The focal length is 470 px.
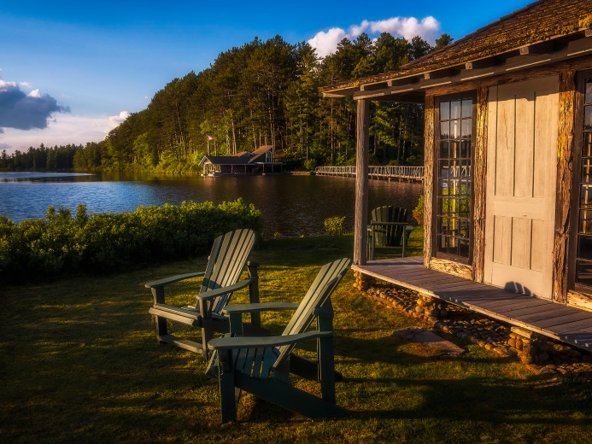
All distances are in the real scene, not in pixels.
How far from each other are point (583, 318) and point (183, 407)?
3.72 metres

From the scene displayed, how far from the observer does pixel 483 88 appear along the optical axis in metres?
5.70

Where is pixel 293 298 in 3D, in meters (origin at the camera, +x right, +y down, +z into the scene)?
(-0.04, 1.08, 6.60)

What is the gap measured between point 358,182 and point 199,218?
443 centimetres

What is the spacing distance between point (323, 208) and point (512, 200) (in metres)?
22.5

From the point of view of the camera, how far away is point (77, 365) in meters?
4.39

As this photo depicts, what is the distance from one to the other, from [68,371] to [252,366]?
209 cm

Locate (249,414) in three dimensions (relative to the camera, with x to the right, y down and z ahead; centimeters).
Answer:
(-34, 143, 348)

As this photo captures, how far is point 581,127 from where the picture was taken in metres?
4.54

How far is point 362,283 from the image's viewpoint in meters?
6.94

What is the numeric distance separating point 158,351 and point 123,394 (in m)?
0.92

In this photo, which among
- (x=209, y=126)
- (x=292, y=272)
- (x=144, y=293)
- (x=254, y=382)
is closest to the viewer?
(x=254, y=382)

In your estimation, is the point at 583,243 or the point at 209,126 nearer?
the point at 583,243

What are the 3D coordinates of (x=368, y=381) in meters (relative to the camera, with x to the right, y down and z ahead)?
(0.62, 1.37, 4.00)

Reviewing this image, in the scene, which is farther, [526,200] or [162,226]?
[162,226]

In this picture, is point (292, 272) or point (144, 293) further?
point (292, 272)

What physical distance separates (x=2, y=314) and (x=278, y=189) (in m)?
36.2

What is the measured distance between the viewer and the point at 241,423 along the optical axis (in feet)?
11.0

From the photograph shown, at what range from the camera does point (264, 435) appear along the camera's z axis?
10.4 feet

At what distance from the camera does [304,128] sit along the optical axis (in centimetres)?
6199

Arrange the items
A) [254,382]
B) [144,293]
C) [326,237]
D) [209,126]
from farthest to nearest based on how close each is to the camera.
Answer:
[209,126], [326,237], [144,293], [254,382]

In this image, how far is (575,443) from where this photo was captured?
9.91ft

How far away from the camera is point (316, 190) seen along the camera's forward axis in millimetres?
38857
